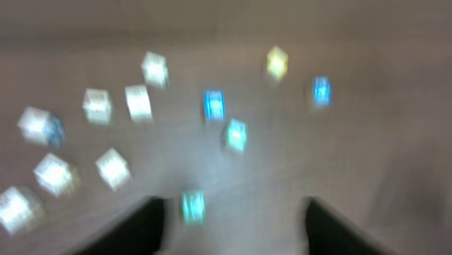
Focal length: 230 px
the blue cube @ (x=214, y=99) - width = 3.0 centimeters
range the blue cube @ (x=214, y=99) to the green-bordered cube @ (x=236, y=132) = 6.0 centimeters
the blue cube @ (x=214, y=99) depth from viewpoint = 35.0 centimeters
